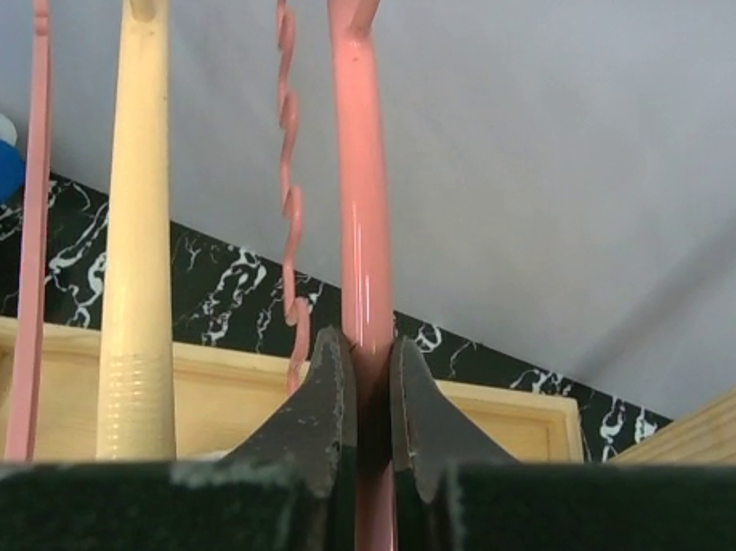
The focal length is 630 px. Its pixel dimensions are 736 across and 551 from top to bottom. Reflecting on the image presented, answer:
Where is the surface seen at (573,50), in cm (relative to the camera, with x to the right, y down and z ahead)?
(12.9, -14.2, 38.8)

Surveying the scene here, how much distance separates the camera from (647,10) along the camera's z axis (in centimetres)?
35.3

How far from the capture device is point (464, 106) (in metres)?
0.449

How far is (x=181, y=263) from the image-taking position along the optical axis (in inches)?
26.92

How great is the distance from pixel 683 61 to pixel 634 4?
0.049 metres

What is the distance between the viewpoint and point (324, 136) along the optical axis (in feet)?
1.704

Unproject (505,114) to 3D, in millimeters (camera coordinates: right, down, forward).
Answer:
(98, -115, 444)

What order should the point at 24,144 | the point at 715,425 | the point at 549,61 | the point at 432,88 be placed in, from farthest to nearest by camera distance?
1. the point at 24,144
2. the point at 432,88
3. the point at 549,61
4. the point at 715,425

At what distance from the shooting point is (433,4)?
1.295 ft

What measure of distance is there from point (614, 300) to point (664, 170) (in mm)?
163

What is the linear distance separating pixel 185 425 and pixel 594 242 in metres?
0.400

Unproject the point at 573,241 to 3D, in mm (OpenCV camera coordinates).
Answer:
(172, -29, 522)

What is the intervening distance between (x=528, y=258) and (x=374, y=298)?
44.9 centimetres

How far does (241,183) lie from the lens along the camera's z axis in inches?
24.12

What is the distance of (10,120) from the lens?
2.092 ft

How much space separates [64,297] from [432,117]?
1.372 feet

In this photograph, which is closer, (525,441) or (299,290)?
(525,441)

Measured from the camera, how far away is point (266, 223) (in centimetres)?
65.3

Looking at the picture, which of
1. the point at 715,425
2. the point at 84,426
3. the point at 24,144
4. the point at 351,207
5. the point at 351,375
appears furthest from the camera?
the point at 24,144

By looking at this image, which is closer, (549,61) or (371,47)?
(371,47)

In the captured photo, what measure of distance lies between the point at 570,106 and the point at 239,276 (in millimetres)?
402

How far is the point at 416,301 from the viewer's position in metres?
0.679
